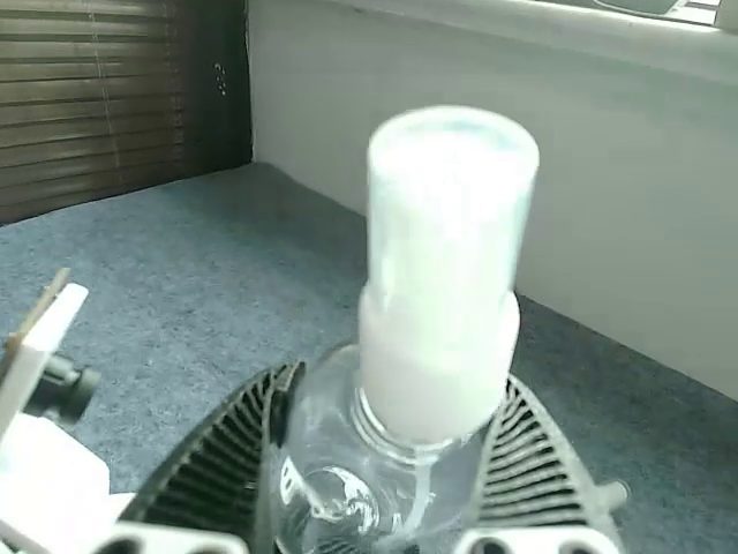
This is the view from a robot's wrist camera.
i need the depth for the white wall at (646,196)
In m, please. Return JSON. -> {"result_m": 0.440}
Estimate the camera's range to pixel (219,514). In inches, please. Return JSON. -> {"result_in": 3.2}
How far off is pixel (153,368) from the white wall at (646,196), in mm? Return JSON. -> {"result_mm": 412}
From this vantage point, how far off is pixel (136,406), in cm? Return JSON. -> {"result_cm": 34.3}
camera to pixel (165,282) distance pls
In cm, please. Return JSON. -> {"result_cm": 44.3}
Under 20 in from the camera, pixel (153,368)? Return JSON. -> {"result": true}
